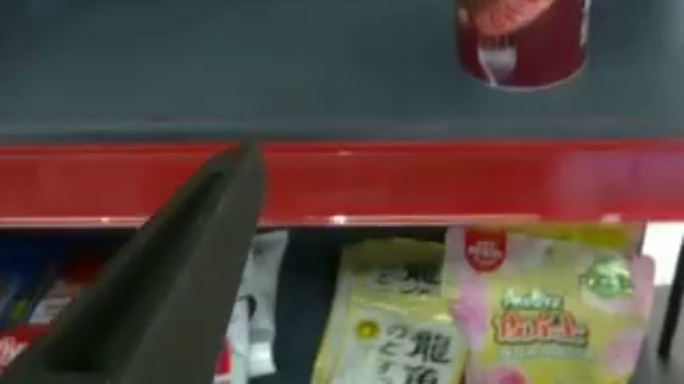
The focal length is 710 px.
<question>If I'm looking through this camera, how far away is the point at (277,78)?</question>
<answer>The camera is separated from the point at (277,78) by 36.6 cm.</answer>
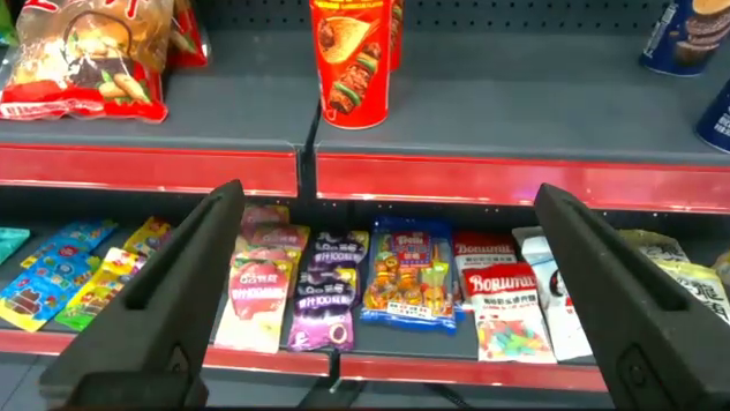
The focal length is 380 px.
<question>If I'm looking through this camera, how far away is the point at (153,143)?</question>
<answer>The camera is separated from the point at (153,143) by 34.6 cm.</answer>
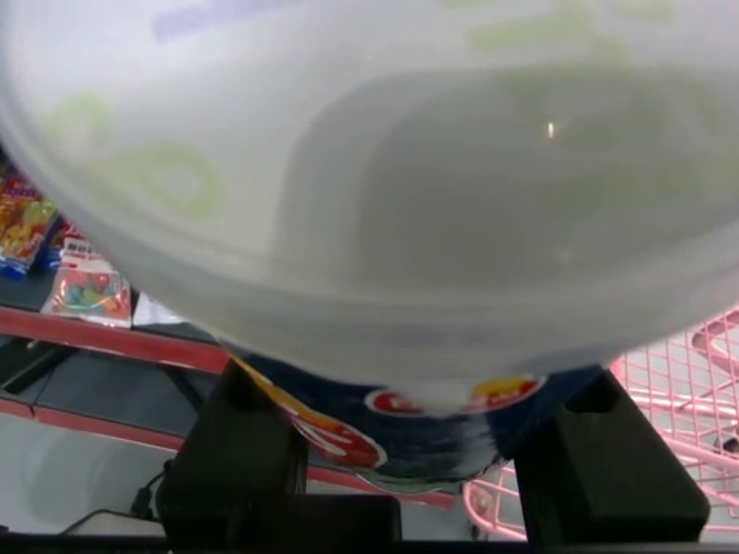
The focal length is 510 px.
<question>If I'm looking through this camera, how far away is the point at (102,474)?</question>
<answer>The camera is separated from the point at (102,474) by 103.1 cm.</answer>
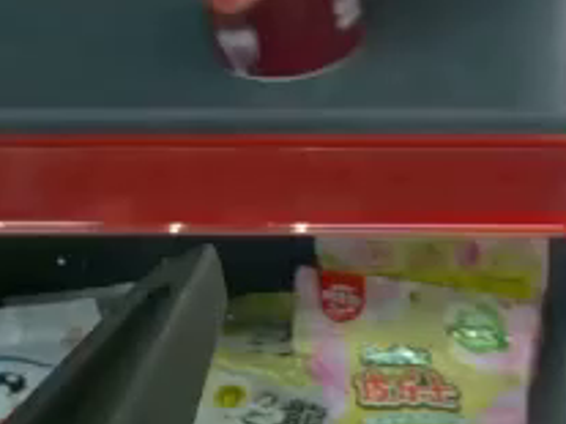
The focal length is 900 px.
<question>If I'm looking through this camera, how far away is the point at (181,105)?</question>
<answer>The camera is separated from the point at (181,105) by 38.6 cm.</answer>
